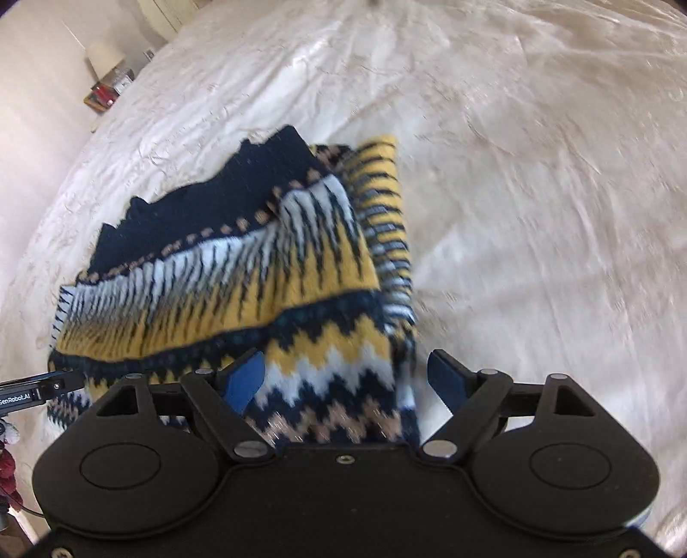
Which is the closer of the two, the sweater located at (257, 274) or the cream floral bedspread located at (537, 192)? the cream floral bedspread
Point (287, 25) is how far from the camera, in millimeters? around 491 mm
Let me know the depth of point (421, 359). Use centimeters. around 15.7 cm
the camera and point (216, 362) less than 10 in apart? yes
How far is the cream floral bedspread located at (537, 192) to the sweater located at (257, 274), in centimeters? around 18.5 cm
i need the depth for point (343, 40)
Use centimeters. around 36.0 cm
